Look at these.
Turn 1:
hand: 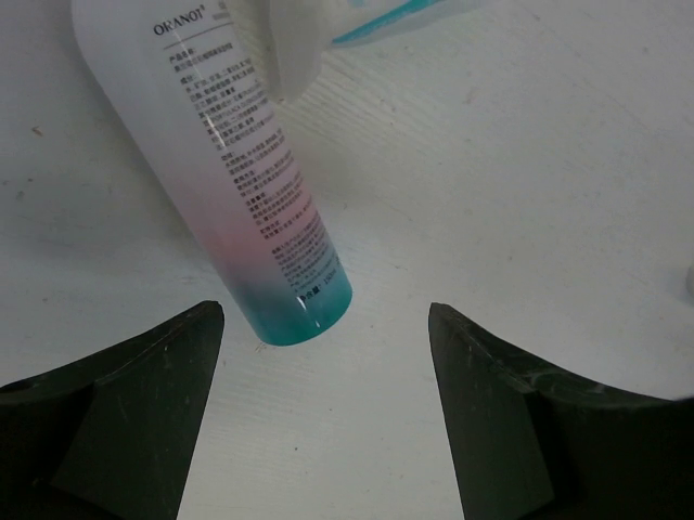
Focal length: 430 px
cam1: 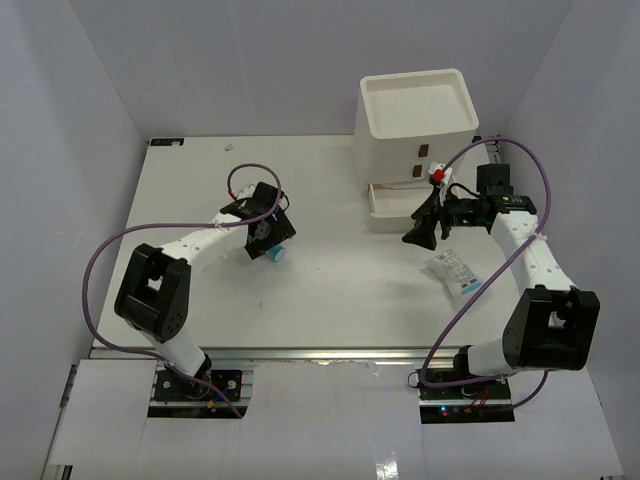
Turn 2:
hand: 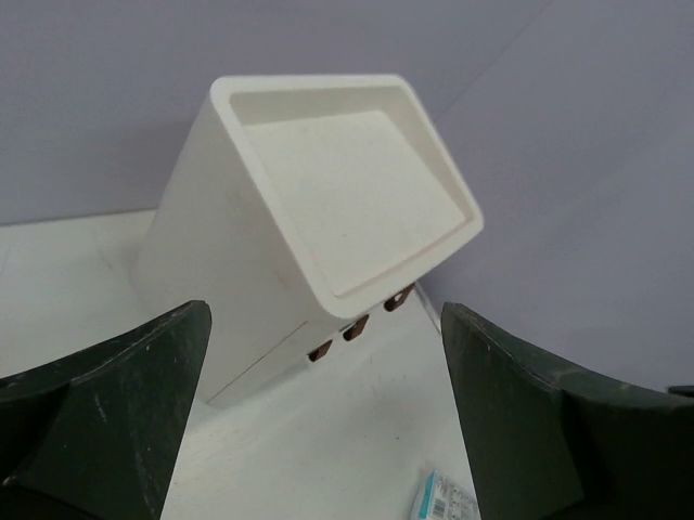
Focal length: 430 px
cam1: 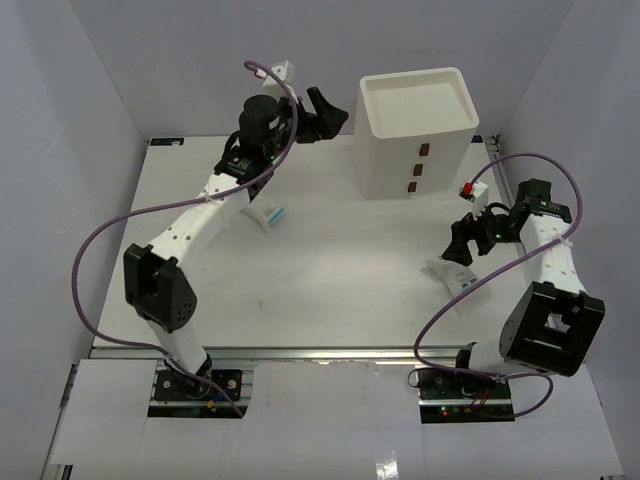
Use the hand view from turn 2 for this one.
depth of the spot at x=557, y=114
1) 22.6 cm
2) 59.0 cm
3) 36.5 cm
2)
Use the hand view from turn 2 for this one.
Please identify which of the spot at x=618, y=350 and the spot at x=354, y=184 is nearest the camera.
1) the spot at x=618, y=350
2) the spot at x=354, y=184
2)
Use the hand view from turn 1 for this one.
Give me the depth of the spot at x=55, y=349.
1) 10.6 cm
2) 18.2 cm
2)
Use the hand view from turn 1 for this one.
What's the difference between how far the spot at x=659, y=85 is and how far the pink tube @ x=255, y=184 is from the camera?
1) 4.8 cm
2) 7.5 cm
2)
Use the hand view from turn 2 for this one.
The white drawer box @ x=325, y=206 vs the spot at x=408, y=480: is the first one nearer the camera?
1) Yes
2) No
1)
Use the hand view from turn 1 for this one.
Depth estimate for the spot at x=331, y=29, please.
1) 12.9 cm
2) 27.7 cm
1)
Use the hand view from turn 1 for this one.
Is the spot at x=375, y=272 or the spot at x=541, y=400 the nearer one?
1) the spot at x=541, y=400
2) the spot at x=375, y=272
1)
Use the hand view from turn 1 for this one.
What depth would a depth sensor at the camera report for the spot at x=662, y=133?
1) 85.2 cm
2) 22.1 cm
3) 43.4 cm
2)
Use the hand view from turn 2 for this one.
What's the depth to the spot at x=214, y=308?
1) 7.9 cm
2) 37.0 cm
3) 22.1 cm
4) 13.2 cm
2)
